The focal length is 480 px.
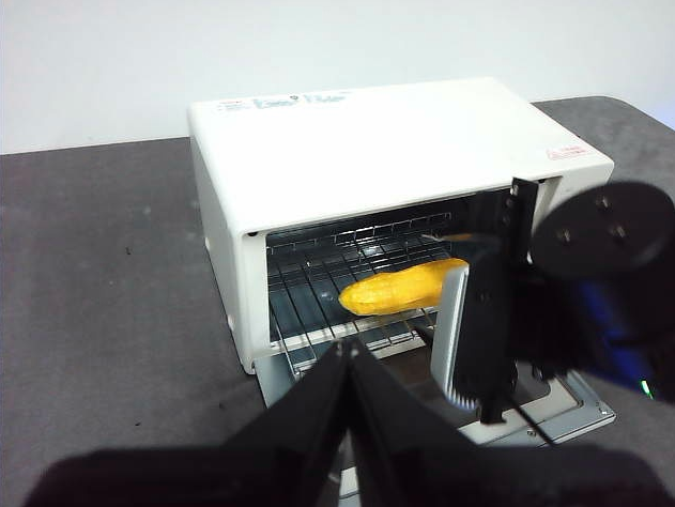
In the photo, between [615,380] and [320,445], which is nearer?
[320,445]

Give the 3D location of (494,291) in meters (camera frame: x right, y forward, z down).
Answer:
(0.082, 0.251, 0.020)

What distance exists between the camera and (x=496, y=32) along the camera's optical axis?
0.86 meters

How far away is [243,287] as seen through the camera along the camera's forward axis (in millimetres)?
370

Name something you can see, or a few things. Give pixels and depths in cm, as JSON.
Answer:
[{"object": "counter", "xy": [94, 266], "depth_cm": 58.1}]

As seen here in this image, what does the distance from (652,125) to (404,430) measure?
3.675 ft

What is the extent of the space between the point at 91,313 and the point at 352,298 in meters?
0.29

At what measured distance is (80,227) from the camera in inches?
24.90

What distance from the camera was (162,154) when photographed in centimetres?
77.3

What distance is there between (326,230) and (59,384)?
31.4cm

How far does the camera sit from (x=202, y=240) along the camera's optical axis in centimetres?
63.0

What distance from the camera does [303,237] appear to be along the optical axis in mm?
575

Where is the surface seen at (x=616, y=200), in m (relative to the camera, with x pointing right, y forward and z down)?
(0.122, 0.211, -0.023)

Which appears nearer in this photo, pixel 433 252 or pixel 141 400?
pixel 141 400

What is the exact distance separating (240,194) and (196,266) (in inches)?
9.91

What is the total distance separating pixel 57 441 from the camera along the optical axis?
16.54 inches

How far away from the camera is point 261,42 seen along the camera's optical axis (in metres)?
0.75
